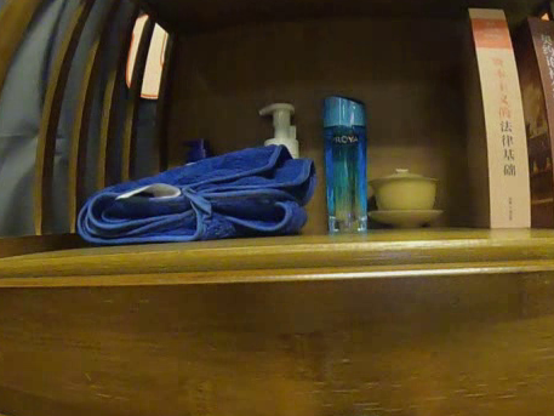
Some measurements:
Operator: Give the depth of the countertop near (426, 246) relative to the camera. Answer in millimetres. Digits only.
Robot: 147
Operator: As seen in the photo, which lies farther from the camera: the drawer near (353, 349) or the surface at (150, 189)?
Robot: surface at (150, 189)
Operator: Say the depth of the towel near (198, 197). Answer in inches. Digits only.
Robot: 11.2
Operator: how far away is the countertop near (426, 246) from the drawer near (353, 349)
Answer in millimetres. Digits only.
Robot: 55
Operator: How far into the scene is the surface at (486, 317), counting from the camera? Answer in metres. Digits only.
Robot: 0.134
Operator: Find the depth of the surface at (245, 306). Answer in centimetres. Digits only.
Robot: 15.1
